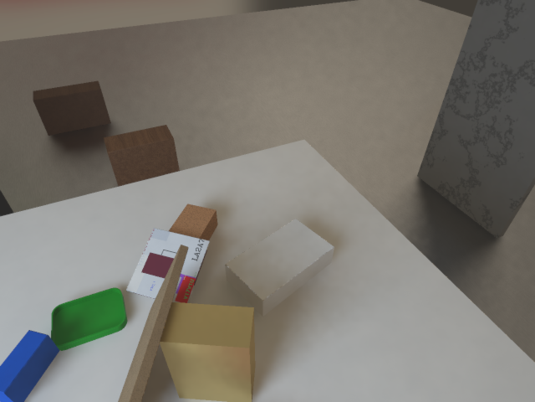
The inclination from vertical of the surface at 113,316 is 90°.
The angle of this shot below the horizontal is 41°.
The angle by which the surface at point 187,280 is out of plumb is 68°.
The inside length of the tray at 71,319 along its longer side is 3.3 in.
